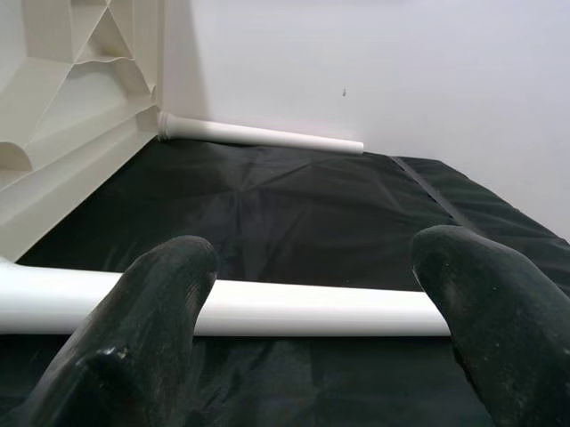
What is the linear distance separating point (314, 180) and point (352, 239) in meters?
0.169

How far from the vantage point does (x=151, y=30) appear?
0.555 metres

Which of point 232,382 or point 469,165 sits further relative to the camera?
point 469,165

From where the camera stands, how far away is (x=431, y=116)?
2.280 ft

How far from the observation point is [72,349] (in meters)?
0.057

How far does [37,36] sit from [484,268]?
34.5 centimetres

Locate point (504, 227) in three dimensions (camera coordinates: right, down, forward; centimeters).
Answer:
(26.6, 2.2, 43.0)

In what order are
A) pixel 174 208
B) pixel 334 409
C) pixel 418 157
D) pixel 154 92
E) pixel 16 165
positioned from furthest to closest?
pixel 418 157 > pixel 154 92 > pixel 174 208 > pixel 16 165 > pixel 334 409

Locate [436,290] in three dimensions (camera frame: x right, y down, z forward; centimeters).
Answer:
(3.8, 2.0, 8.9)

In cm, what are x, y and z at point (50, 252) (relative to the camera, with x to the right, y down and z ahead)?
(-17.1, 3.2, 26.3)

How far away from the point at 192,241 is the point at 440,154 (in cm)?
72.7

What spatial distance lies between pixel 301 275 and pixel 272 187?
0.630 feet

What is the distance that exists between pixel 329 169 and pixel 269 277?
310 millimetres

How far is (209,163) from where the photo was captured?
511mm

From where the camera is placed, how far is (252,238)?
32.0 centimetres

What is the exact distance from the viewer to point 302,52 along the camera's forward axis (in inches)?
25.65

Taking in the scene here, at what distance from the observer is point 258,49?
25.54 inches

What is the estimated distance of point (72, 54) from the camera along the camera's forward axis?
0.293m

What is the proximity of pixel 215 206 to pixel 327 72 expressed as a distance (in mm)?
414

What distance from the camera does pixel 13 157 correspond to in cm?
24.6

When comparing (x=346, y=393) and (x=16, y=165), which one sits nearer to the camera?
(x=346, y=393)

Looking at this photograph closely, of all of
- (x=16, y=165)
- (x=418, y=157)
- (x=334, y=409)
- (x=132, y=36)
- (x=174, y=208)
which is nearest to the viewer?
(x=334, y=409)

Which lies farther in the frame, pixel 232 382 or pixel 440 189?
pixel 440 189
